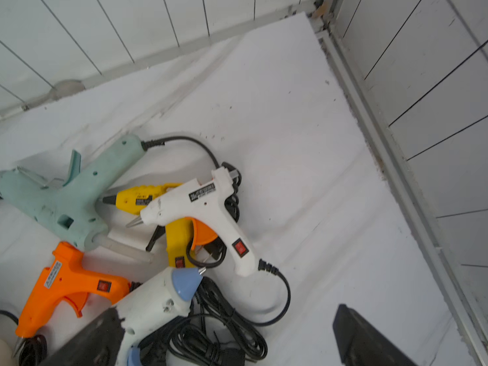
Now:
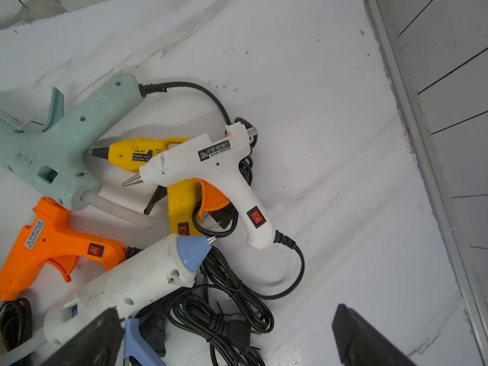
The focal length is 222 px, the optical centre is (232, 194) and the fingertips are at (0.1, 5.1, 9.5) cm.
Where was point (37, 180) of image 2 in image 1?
[57, 227]
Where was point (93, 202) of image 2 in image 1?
[102, 243]
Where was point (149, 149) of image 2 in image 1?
[149, 194]
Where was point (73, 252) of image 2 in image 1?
[85, 289]
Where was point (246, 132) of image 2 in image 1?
[229, 175]
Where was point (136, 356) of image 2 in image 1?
out of view
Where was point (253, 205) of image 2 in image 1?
[237, 237]
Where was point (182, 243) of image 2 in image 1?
[176, 274]
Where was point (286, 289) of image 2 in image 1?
[278, 315]
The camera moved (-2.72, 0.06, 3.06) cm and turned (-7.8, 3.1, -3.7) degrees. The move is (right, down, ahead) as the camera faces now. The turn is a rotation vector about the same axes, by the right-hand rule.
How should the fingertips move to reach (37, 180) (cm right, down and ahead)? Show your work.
Same point in image 1: (57, 227)
Lens distortion: small
Without the rotation = (57, 227) rotated by (7.8, -3.1, 3.7) degrees = (37, 185)
Disparity in y = 185 - 180 = 5 px, too small to triangulate
Depth ≈ 21.2 cm
Right of the camera ≈ -18.7 cm
Down from the camera ≈ -1.2 cm
From the fingertips = (right, down, depth) - fingertips = (-18.7, -1.2, 21.2) - (0.1, 5.1, 9.5) = (-18.8, -6.3, 11.7) cm
Between the fingers? no
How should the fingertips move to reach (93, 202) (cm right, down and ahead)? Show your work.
Same point in image 1: (102, 243)
Lens distortion: small
Without the rotation = (102, 243) rotated by (7.8, -3.1, 3.7) degrees = (86, 204)
Disparity in x = 86 - 93 = -7 px, too small to triangulate
Depth ≈ 22.1 cm
Right of the camera = (x - centre x) × depth / focal length = (93 - 232) × 22.1 / 222 = -13.8 cm
Down from the camera = (y - centre y) × depth / focal length = (202 - 194) × 22.1 / 222 = 0.8 cm
From the fingertips = (right, down, depth) - fingertips = (-13.8, 0.8, 22.1) - (0.1, 5.1, 9.5) = (-13.9, -4.3, 12.6) cm
Between the fingers? no
